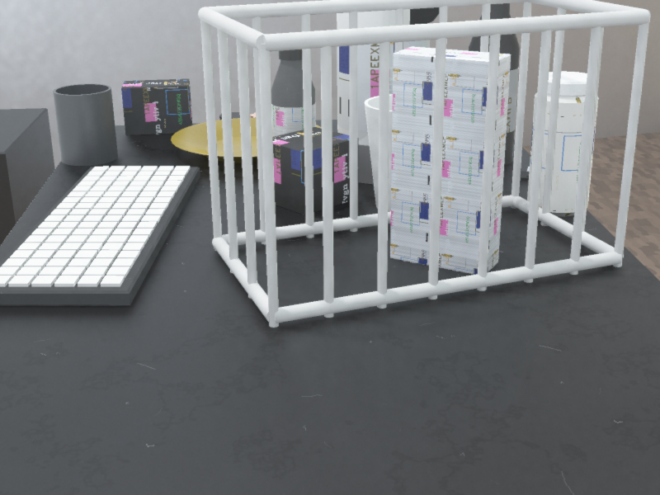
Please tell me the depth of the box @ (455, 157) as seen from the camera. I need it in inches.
30.5 inches
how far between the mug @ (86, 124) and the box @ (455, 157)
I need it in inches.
20.9 inches
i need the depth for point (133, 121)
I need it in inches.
49.8 inches
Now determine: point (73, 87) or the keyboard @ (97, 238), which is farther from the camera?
point (73, 87)
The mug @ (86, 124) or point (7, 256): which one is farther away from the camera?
the mug @ (86, 124)
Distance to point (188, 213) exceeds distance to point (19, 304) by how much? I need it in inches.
8.4 inches
